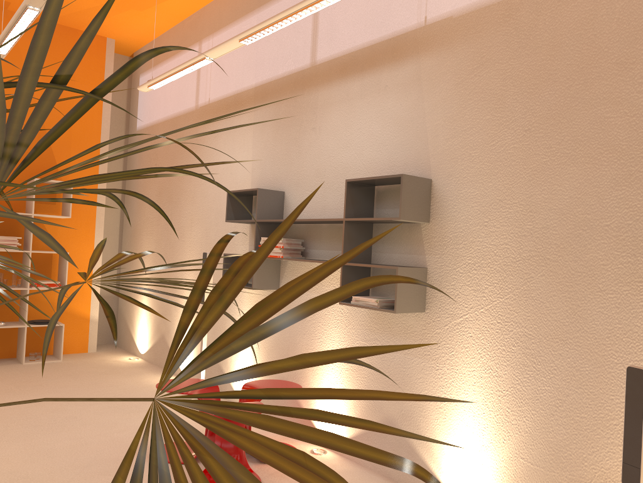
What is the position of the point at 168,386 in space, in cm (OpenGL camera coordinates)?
(-28, -26, -102)

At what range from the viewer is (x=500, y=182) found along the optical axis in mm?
2943

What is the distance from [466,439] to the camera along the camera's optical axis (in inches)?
119

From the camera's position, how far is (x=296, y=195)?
4360mm

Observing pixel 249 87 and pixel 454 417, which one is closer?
pixel 454 417

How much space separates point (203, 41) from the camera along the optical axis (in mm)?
5762

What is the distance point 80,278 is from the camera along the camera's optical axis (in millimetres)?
6689

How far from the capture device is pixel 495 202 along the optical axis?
296cm

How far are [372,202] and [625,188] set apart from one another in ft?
5.16

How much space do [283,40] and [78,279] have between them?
12.9ft

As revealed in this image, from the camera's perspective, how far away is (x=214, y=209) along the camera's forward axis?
17.7ft

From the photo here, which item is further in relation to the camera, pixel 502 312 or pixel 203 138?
pixel 203 138

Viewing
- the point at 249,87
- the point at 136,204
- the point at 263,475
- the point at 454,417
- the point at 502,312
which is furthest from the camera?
the point at 136,204

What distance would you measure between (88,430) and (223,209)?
7.23 ft

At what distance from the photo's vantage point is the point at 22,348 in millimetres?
5995

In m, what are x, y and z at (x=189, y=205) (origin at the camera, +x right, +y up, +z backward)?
(-1.38, 0.38, -5.81)

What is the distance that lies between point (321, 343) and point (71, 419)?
2017 millimetres

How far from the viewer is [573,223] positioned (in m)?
2.63

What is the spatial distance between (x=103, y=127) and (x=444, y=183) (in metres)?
5.04

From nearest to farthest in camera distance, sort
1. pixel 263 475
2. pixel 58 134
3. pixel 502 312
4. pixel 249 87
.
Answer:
1. pixel 58 134
2. pixel 502 312
3. pixel 263 475
4. pixel 249 87

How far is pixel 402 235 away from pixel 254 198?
177 cm

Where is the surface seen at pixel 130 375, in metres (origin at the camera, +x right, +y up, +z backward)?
(-1.97, -1.38, -5.75)

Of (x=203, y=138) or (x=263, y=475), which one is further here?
(x=203, y=138)
